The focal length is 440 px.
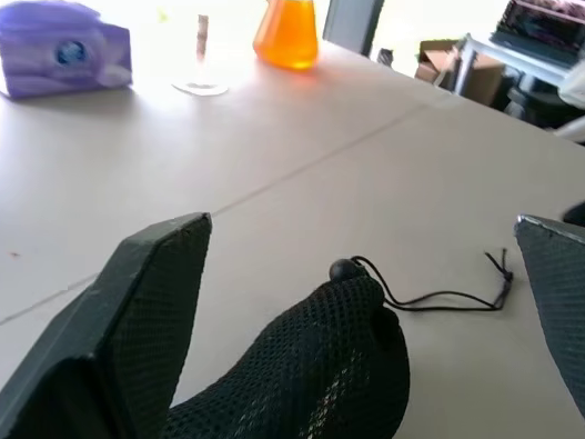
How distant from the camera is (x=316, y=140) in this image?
442mm

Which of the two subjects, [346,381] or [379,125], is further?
[379,125]

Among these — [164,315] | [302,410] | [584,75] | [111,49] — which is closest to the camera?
[164,315]

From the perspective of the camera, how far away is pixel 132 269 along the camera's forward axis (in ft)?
0.231

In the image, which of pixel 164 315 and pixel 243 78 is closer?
pixel 164 315

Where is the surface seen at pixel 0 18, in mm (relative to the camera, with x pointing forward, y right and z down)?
(357, -237, -164)

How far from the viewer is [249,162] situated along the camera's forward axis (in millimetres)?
384

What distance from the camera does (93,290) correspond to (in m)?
0.069

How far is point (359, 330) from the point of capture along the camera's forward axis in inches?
6.39

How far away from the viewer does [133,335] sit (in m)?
0.065

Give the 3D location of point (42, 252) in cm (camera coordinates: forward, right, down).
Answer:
(26.0, -14.5, 1.9)

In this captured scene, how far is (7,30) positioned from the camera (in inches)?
14.23

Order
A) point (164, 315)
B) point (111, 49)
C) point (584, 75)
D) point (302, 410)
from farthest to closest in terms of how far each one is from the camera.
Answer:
point (584, 75) > point (111, 49) > point (302, 410) > point (164, 315)

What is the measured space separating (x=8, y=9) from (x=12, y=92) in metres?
0.069

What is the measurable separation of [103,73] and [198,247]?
16.07 inches

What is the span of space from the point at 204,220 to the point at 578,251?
76 mm

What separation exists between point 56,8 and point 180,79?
0.479 ft

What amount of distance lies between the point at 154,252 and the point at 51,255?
0.220 metres

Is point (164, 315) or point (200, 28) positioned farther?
point (200, 28)

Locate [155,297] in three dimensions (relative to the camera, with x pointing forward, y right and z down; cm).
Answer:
(7.2, -2.2, 1.3)

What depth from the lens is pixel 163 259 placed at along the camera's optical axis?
7.6cm

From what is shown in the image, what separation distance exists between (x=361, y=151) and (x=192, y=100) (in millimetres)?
187

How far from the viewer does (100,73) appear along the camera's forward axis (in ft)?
1.424
